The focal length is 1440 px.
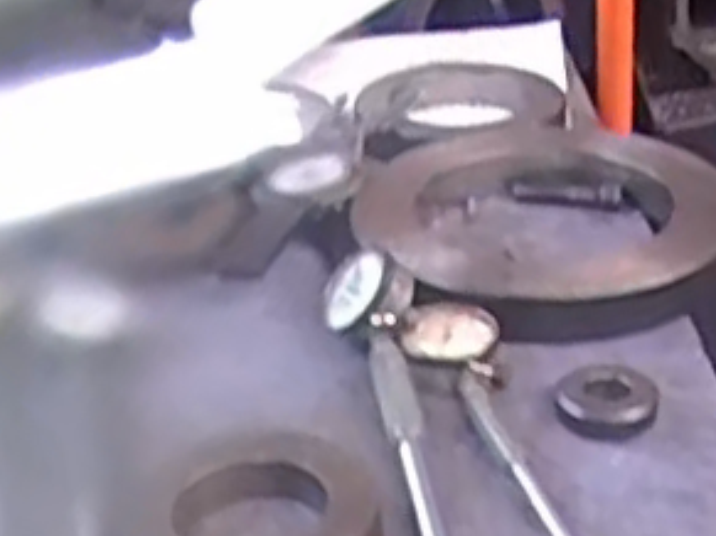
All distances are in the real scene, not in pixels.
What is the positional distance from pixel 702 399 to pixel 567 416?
83 millimetres

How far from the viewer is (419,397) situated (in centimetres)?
76.4

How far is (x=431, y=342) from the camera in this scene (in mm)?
778

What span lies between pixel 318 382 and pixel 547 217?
0.243 metres

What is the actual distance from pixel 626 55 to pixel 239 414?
2.378ft

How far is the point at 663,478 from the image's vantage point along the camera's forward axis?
2.258 ft

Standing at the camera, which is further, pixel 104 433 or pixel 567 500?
pixel 104 433

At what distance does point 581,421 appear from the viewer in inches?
28.52

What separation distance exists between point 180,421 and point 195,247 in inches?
4.77

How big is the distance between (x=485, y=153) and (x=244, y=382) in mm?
265

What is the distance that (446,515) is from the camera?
68.1 centimetres

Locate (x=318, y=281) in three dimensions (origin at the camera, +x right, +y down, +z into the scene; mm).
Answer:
(-24, 9, 892)

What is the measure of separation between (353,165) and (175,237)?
0.130 meters

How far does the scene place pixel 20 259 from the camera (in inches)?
34.24

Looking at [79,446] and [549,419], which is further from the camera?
[79,446]

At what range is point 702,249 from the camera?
0.839 meters

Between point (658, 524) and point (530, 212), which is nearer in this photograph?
point (658, 524)

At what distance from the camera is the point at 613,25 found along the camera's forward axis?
54.11 inches

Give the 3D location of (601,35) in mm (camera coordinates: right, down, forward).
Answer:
(233, -222, 1386)

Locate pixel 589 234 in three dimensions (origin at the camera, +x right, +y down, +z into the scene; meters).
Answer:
(0.151, -0.022, 0.941)

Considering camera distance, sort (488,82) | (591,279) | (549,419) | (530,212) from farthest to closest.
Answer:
(488,82) → (530,212) → (591,279) → (549,419)

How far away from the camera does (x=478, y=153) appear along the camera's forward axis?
97.6 centimetres

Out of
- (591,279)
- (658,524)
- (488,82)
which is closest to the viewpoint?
(658,524)
